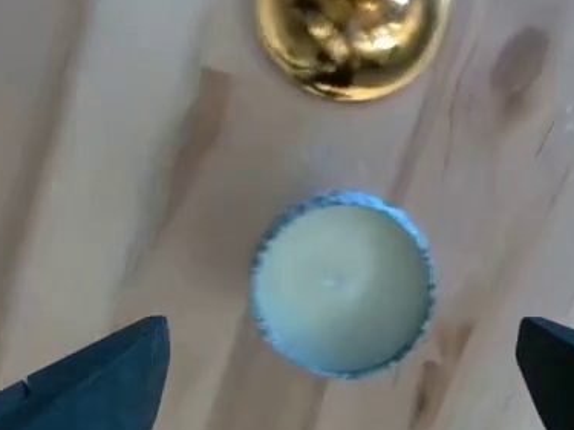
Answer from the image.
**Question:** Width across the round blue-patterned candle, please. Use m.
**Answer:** 0.059 m

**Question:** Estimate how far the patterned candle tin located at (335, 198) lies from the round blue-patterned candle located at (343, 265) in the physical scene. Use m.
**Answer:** 0.023 m

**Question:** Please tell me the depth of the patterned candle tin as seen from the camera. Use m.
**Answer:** 0.159 m

